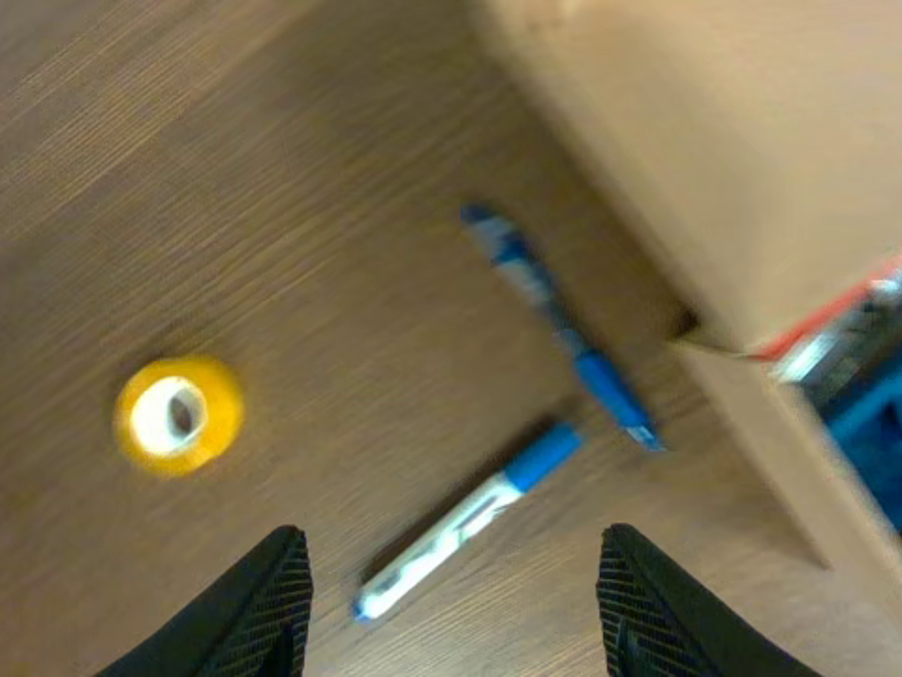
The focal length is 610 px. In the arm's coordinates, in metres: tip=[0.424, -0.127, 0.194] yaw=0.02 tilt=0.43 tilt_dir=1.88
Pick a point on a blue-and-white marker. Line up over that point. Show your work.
Blue-and-white marker: at (549, 450)
Spot straight below the gripper: (511, 393)
Offset right in the picture ~ 0.019 m
Offset up in the picture ~ -0.024 m
Picture right, in the arm's axes = (cos(yaw), sin(yaw)) = (cos(0.02), sin(0.02)) = (1.000, 0.020)
Picture up, in the arm's axes = (-sin(yaw), cos(yaw)) = (-0.020, 1.000)
Move = offset right * picture right + offset up * picture up = 0.019 * (1.000, 0.020) + (-0.024) * (-0.020, 1.000) = (0.019, -0.024) m
New position = tip + move = (0.424, -0.127) + (0.019, -0.024) = (0.443, -0.151) m
Distance to move = sqrt(0.019**2 + (-0.024)**2) = 0.031 m
Lined up to begin with (within 0.02 m)? 0.031 >= 0.02, so no
